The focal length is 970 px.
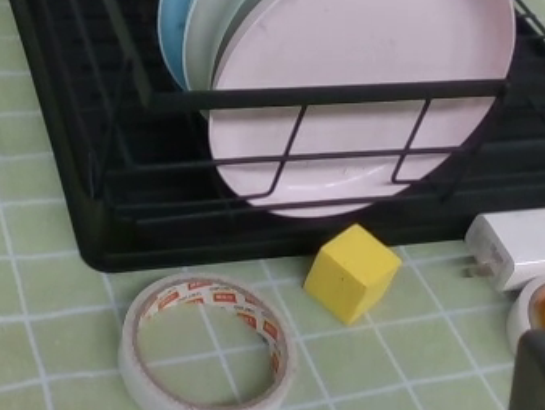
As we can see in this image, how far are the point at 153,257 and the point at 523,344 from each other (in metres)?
0.451

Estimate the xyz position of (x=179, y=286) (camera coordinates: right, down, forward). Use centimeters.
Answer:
(-5.1, 4.5, 53.9)

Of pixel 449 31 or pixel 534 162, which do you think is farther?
pixel 534 162

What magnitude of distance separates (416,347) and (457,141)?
0.134 meters

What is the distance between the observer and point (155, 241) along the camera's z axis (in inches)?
21.66

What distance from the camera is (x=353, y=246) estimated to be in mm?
567

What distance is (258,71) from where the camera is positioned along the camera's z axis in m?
0.559

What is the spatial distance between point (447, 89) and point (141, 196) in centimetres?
18.3

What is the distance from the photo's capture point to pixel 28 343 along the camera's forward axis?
1.654 feet

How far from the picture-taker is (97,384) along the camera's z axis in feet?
1.632

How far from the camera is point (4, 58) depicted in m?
0.661

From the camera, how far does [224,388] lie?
51.6 cm

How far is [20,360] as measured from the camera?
1.624 feet

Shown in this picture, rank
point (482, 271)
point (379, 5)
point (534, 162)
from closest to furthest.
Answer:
1. point (379, 5)
2. point (482, 271)
3. point (534, 162)

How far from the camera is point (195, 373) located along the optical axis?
51.8cm

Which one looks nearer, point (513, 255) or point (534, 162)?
point (513, 255)

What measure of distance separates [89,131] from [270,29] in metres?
0.129

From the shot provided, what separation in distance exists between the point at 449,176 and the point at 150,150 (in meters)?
0.198

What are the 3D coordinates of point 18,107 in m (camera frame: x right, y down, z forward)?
(-0.167, -0.064, 0.630)

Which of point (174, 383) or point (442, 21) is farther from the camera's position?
point (442, 21)

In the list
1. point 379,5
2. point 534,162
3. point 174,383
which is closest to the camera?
point 174,383

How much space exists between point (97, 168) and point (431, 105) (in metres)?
0.203

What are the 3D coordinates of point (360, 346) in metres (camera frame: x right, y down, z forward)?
(0.050, 0.080, 0.563)
